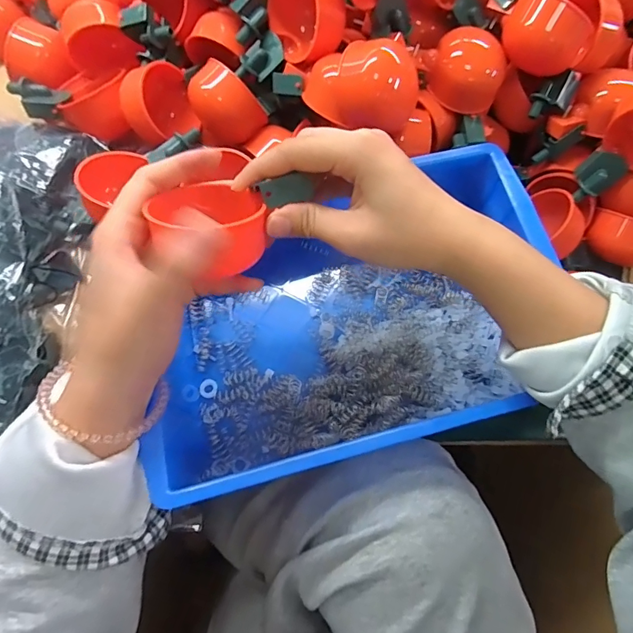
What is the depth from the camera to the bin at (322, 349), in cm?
33.1
